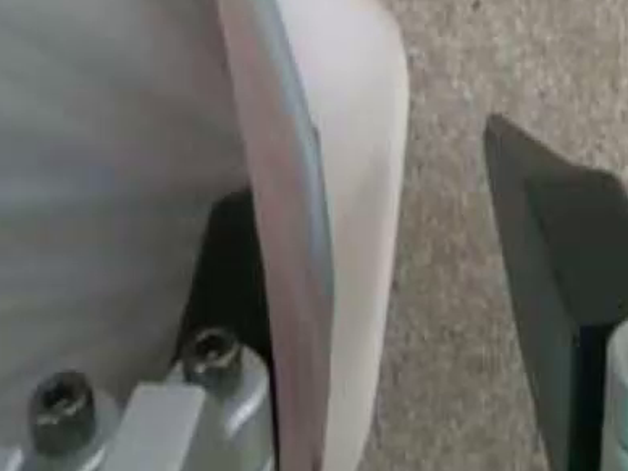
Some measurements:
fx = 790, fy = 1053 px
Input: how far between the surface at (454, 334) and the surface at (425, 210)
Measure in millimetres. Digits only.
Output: 36
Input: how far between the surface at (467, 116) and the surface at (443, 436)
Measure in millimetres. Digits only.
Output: 87
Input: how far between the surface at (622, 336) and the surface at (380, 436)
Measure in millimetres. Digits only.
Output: 202
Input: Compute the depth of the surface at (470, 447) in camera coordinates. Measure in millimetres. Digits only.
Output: 271
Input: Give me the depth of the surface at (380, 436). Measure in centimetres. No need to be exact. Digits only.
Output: 28
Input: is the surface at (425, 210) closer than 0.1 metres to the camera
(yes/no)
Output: no
